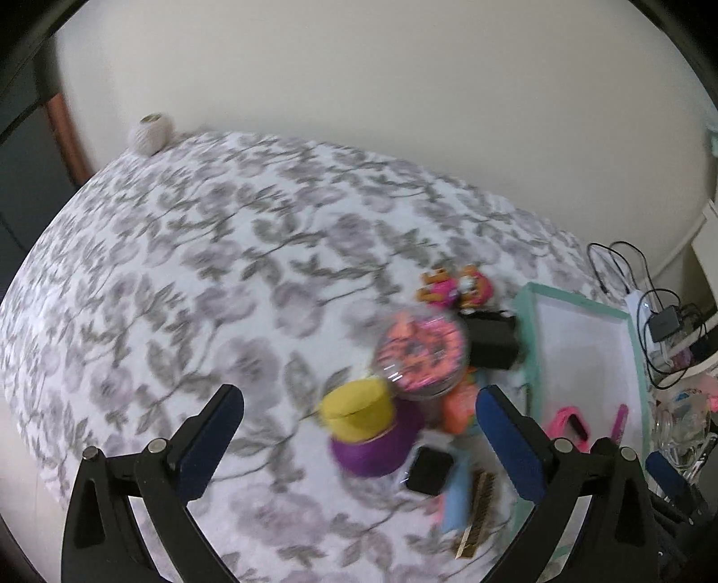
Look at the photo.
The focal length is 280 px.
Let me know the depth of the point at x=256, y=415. 0.205 m.
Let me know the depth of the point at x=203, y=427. 0.073 m.
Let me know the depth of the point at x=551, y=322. 0.271 m.
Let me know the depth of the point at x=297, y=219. 0.319 m.
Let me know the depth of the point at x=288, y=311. 0.256 m.
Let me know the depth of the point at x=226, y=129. 0.470 m.
